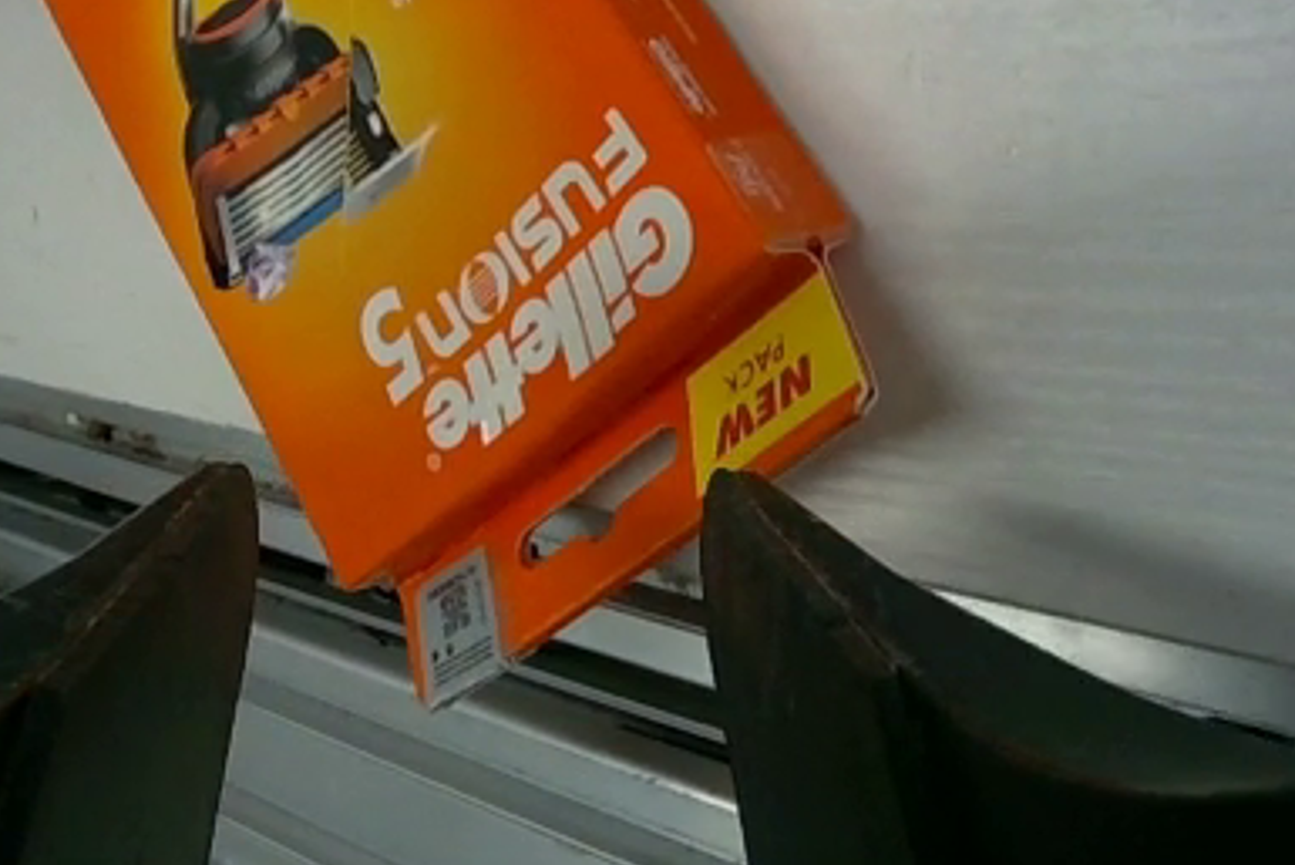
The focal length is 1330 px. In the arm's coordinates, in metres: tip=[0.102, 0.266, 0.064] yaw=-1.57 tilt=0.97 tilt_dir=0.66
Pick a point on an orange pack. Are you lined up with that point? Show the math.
Orange pack: at (499, 227)
Spot straight below the gripper: (676, 414)
Offset right in the image ≈ -0.028 m
Offset up in the image ≈ 0.025 m
Image right, in the arm's axes = (cos(yaw), sin(yaw)) = (cos(-1.57), sin(-1.57)) = (0.001, -1.000)
Image up, in the arm's axes = (-sin(yaw), cos(yaw)) = (1.000, 0.001)
Move = offset right · image right + offset up · image up = -0.028 · (0.001, -1.000) + 0.025 · (1.000, 0.001) = (0.025, 0.028) m
Target = tip + move = (0.102, 0.266) + (0.025, 0.028) = (0.127, 0.294) m
Length of the move = √(0.025² + 0.028²) = 0.038 m
Lined up (within 0.02 m)? 0.038 ≥ 0.02, so no
